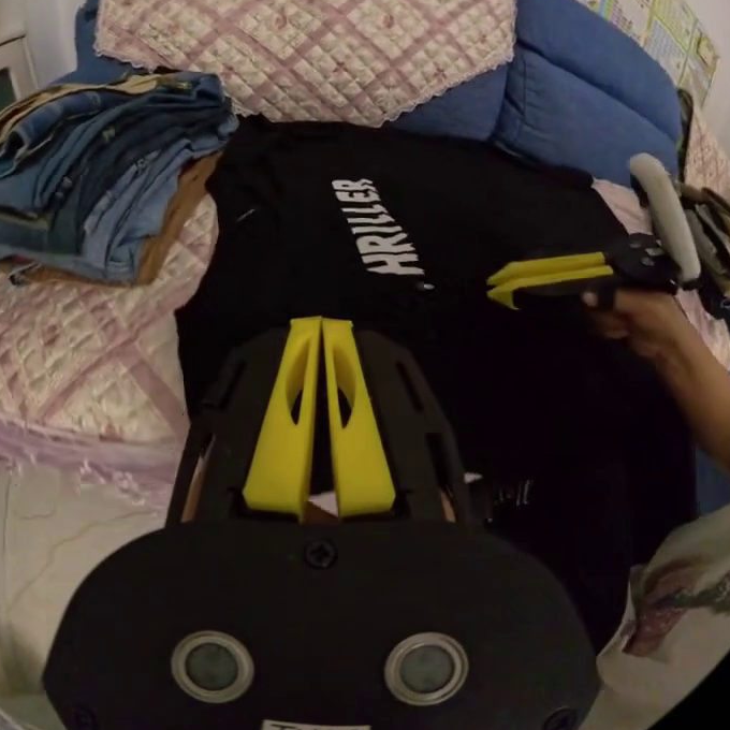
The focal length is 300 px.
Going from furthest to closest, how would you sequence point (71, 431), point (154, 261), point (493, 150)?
point (493, 150)
point (154, 261)
point (71, 431)

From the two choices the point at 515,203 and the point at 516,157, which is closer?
the point at 515,203

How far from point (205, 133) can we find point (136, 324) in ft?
1.927

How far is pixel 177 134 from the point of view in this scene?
0.481 m

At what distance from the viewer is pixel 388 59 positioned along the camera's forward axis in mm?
650

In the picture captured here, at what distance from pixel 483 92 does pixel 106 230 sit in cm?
130.4

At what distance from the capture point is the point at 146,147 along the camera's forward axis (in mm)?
407

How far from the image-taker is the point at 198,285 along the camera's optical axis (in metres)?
0.503

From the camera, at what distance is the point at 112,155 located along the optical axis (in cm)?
33.7

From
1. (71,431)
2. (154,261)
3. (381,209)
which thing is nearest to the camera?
(71,431)

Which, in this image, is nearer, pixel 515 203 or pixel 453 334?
pixel 453 334

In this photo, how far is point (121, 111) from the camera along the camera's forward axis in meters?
0.305

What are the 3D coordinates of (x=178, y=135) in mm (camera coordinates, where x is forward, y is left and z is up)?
(488, 431, 533)

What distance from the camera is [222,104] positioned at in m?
0.573

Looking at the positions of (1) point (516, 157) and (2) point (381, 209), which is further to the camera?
(1) point (516, 157)

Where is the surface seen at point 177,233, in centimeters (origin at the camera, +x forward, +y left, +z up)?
(55.8, 42.4, 29.3)

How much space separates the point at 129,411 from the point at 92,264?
28.6 cm

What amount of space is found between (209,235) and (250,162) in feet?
0.888

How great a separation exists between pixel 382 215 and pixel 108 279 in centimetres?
62.2

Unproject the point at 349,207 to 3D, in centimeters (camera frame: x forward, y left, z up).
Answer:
(65.3, 3.1, 37.0)

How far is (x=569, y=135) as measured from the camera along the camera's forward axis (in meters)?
0.928

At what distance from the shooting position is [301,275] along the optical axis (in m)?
0.531

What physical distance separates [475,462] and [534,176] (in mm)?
1176
